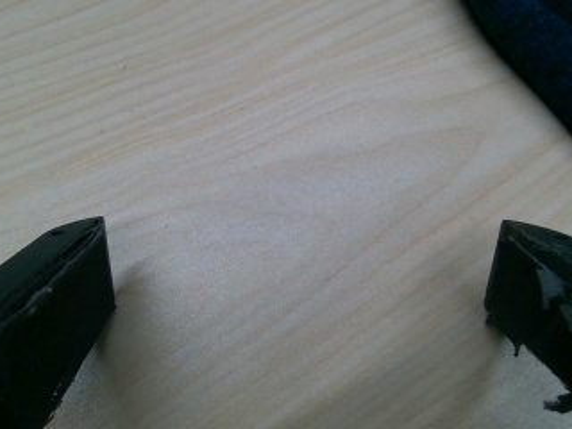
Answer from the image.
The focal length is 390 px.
the point at [363, 276] z-depth (millimetres) = 119
Euclidean the point at [263, 260]–the point at [363, 276] (millimetres) = 31
distance between the point at [283, 242] and the point at [392, 206] (millimetres) = 38
depth at the point at [104, 38] (millimetres) = 151
depth at the point at [129, 283] (millimetres) = 113
the point at [263, 260] distance from viewpoint (millimetres) = 119
